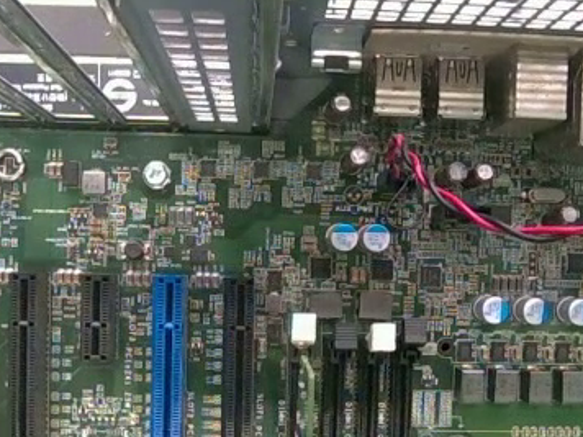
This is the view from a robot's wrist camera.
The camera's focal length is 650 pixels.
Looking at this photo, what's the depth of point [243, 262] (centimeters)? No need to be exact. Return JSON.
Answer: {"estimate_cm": 19}
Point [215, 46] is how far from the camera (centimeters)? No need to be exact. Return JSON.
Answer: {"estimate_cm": 12}
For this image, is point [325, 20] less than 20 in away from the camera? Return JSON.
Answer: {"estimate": true}
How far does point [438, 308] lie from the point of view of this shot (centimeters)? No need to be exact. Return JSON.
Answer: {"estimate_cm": 20}
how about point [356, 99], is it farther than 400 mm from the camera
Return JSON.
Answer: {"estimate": false}
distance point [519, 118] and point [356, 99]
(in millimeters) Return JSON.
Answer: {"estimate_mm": 46}
